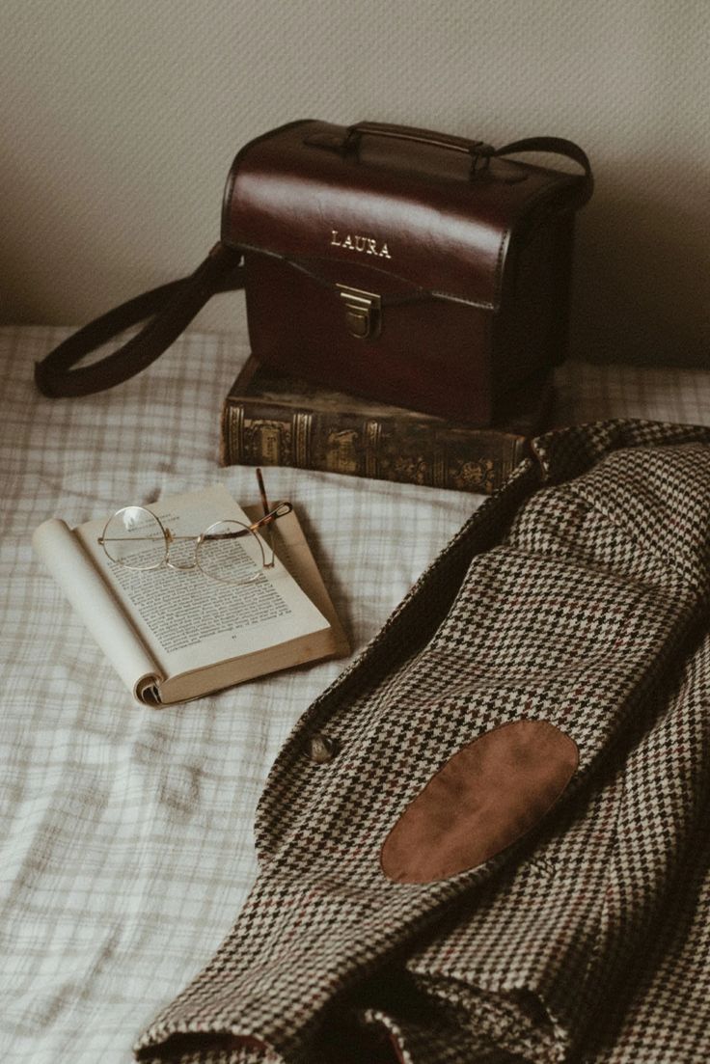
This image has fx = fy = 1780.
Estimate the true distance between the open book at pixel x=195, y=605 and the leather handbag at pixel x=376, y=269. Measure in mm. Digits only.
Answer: 296
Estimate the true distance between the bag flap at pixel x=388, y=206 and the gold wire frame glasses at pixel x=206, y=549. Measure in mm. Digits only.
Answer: 290
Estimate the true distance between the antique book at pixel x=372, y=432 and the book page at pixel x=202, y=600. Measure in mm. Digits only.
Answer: 218
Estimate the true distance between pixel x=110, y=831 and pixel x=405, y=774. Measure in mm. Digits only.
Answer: 189
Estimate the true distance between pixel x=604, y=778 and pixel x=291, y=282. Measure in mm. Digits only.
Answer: 517
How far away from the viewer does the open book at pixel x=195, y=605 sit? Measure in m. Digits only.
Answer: 1.246
